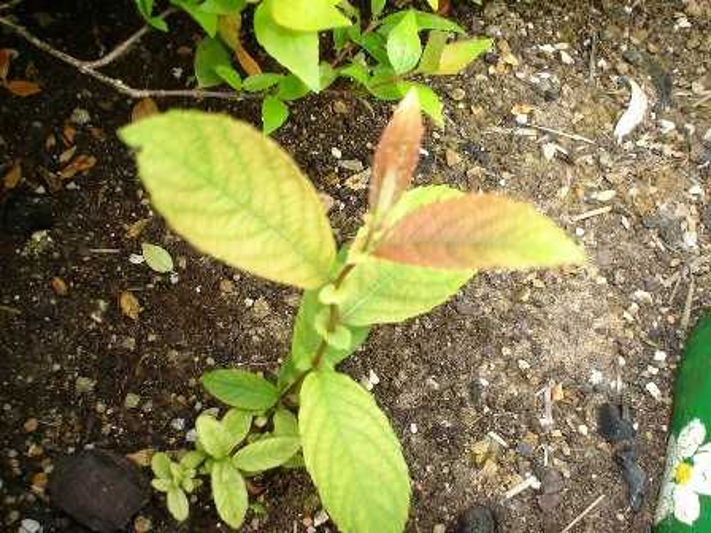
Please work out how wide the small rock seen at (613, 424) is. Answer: It measures about 1.4 centimeters.
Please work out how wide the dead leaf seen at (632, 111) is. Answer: It measures about 1.0 centimeters.
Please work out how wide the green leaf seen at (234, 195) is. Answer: It measures about 4.0 centimeters.
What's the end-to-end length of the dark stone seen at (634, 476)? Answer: 3.2 centimeters, roughly.
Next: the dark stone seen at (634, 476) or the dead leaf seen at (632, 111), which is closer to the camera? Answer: Closer: the dark stone
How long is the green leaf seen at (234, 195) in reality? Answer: Approximately 7.6 centimeters.
